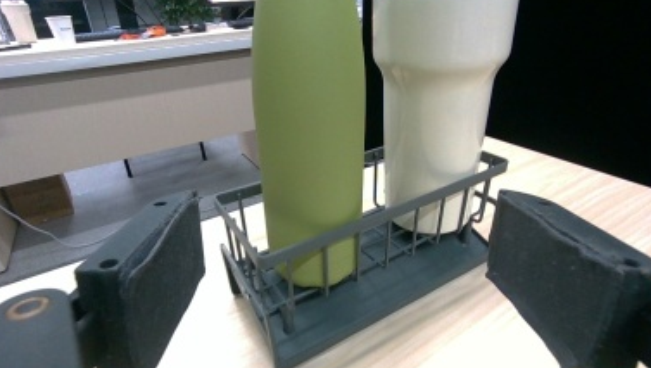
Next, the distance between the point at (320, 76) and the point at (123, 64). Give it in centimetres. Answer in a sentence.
The distance from the point at (320, 76) to the point at (123, 64) is 136.4 cm.
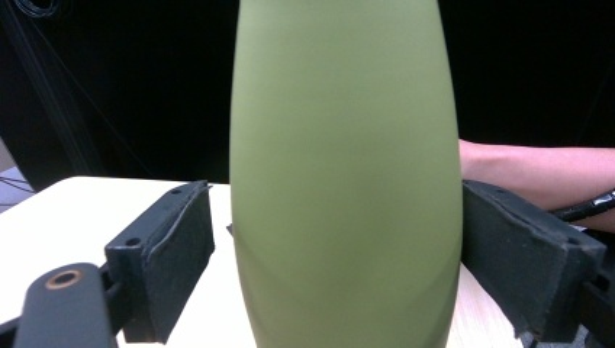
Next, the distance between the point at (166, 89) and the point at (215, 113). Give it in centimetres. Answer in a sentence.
The distance from the point at (166, 89) to the point at (215, 113) is 20.2 cm.
